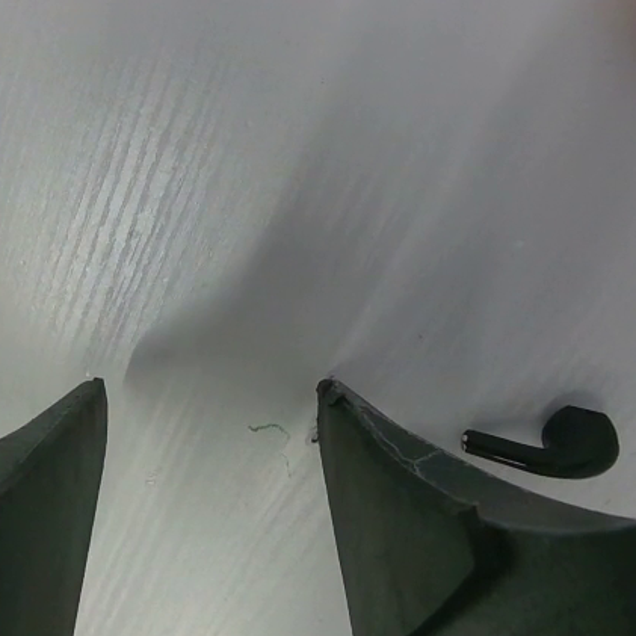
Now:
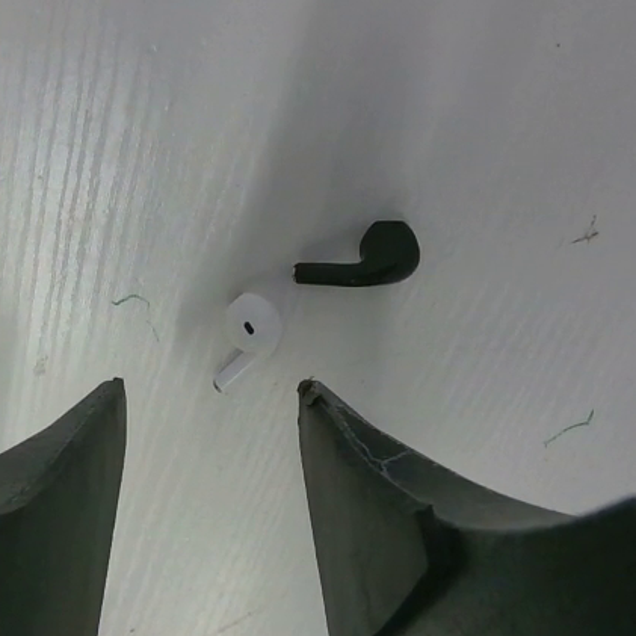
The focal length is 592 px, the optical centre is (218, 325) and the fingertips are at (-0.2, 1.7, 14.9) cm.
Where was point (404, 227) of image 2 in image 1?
[603, 419]
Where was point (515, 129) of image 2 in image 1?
out of view
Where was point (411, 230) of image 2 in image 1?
[612, 424]
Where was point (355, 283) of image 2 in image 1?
[543, 472]
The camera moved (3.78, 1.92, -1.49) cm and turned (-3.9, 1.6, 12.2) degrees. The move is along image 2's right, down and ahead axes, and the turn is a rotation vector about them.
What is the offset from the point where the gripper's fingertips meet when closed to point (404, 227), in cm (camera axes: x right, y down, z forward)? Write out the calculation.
Same point in image 1: (603, 419)
Lens distortion: small
With the camera's turn undone = (603, 419) rotated by (3.9, -1.6, -12.2) degrees = (585, 297)
Parallax in x = 585 - 404 = 181 px
Pixels from centre = 585 - 218 = 367 px
Depth = (focal length * move right - pixels from centre * move ahead) / parallax = (592 * 3.78 - 367 * (-1.49)) / 181 = (2237.76 - (-546.83)) / 181 = 2784.59 / 181 = 15.4 cm
Right of the camera = (x - centre x) * depth / focal length = (404 - 218) * 15.4 / 592 = 4.8 cm
Down from the camera = (y - centre y) * depth / focal length = (227 - 325) * 15.4 / 592 = -2.5 cm
From the fingertips = (right, down, depth) - fingertips = (4.8, -2.5, 15.4) - (-0.2, 1.7, 14.9) = (5.0, -4.2, 0.5) cm
Between the fingers? no
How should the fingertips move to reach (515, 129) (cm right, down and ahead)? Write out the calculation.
Same point in image 1: out of view, so can't triangulate
Estimated depth: about 14.3 cm
Right of the camera = (x - centre x) * depth / focal length = (515 - 218) * 14.3 / 592 = 7.2 cm
Down from the camera = (y - centre y) * depth / focal length = (129 - 325) * 14.3 / 592 = -4.7 cm
From the fingertips = (right, down, depth) - fingertips = (7.2, -4.7, 14.3) - (-0.2, 1.7, 14.9) = (7.4, -6.4, -0.6) cm
Between the fingers? no
